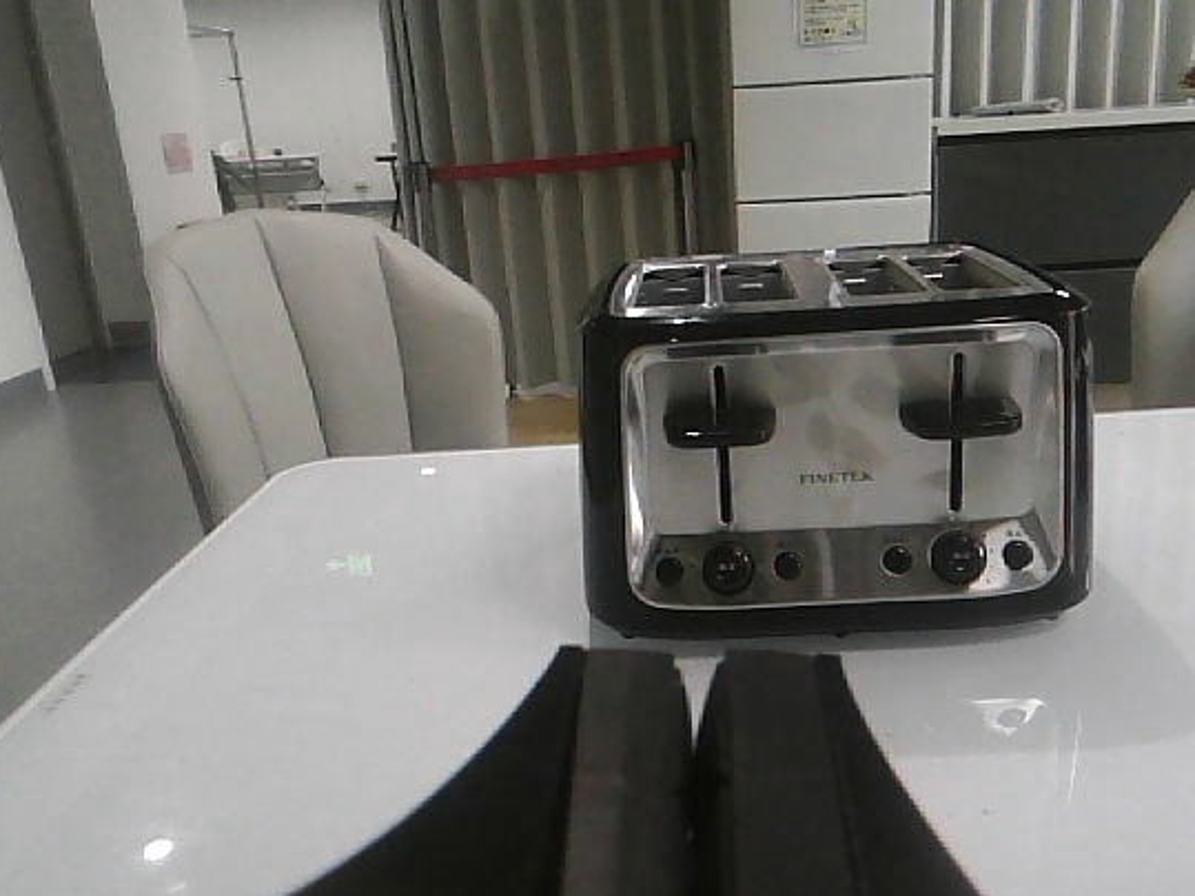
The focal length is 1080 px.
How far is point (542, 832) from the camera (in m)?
0.083
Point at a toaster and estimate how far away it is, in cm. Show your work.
Location: (839, 435)
Endpoints: (581, 453), (1090, 430)
Apparent size = sqrt((1090 - 581)**2 + (453 - 430)**2) = 510 px
Actual size ~ 24.8 cm
Distance = focal length * actual size / apparent size = 1080 * 24.8 / 510 = 52.5 cm
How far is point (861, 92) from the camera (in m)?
3.212
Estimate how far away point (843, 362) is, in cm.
51.4
